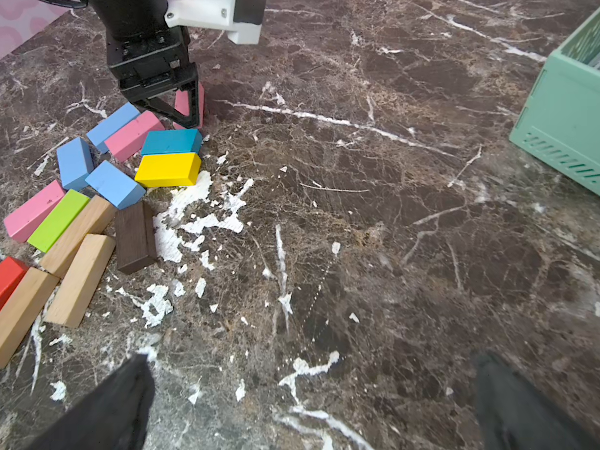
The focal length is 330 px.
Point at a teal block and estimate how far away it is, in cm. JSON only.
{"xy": [170, 141], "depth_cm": 35.8}
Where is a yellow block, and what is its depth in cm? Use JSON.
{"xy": [168, 169], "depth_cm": 33.8}
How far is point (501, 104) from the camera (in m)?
0.329
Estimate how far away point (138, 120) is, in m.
0.384
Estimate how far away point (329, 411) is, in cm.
22.4
